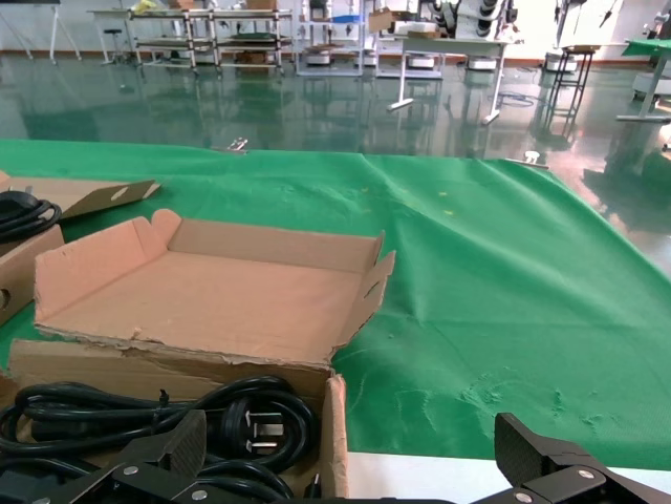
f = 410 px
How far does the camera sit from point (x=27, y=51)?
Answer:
506.2 centimetres.
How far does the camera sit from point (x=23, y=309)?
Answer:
37.5 centimetres.
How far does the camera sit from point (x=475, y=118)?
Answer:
338.7 centimetres.
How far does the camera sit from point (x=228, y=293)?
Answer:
37.3 centimetres.
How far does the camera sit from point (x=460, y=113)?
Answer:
349.2 centimetres.
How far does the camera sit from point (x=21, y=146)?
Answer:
77.5 centimetres.
